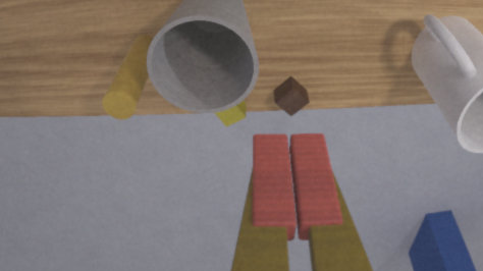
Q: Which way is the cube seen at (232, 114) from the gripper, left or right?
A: Left
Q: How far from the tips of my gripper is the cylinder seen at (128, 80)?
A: 17.9cm
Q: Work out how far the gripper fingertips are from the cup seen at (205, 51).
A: 19.1cm
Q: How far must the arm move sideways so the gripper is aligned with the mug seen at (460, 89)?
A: 13.8cm right
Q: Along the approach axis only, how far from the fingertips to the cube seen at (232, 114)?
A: 18.9cm
